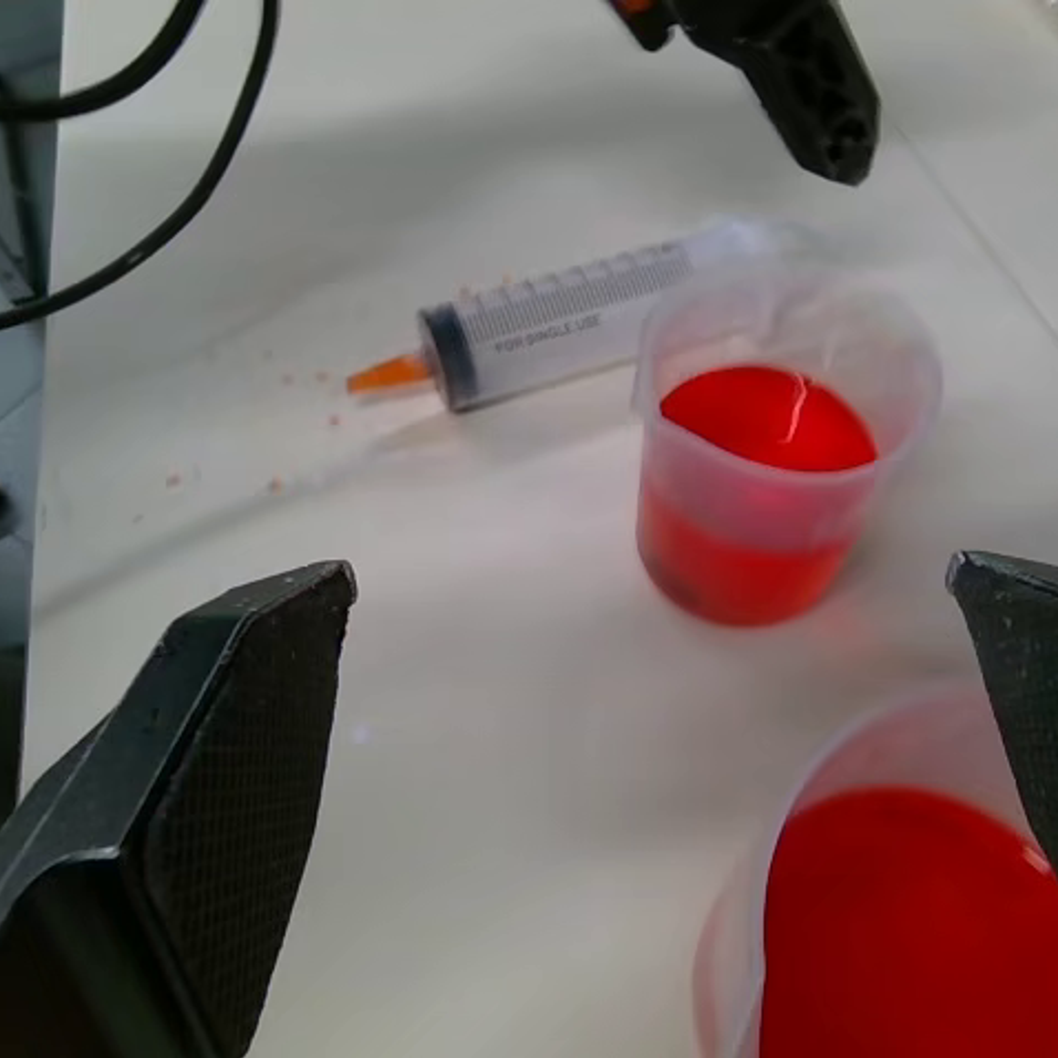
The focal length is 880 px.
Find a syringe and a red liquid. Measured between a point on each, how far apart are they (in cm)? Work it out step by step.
Syringe: at (519, 337), depth ≈ 30.2 cm
Red liquid: at (775, 419), depth ≈ 26.1 cm
Offset across the image ≈ 8.6 cm
Depth offset = 30.2 − 26.1 = 4.1 cm
Distance = √(offset across the image² + depth offset²) = √(8.6² + 4.1²) = 9.5 cm
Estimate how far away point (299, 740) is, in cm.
8.1
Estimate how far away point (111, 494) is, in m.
0.297
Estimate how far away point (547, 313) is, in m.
0.304
